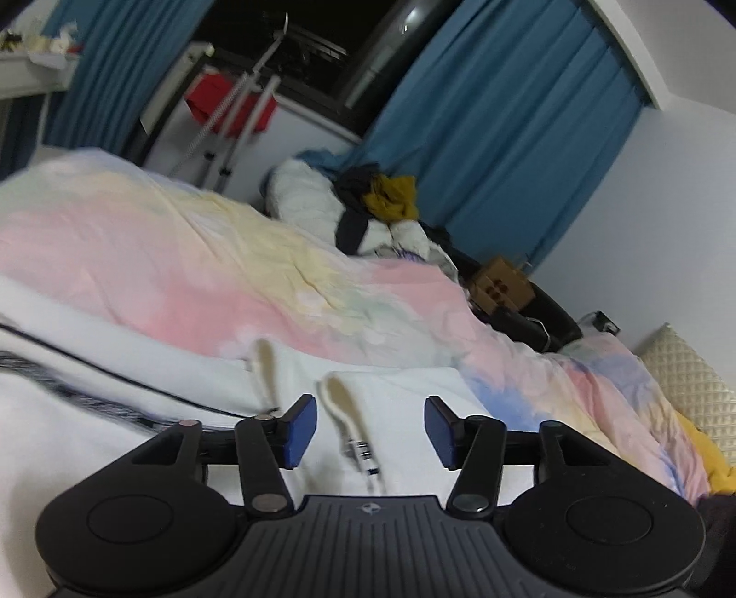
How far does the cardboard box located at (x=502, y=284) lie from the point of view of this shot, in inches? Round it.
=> 74 in
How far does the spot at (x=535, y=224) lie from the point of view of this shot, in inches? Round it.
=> 80 in
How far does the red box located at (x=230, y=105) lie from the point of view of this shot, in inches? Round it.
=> 45 in
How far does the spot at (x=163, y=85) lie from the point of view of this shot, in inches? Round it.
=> 36 in
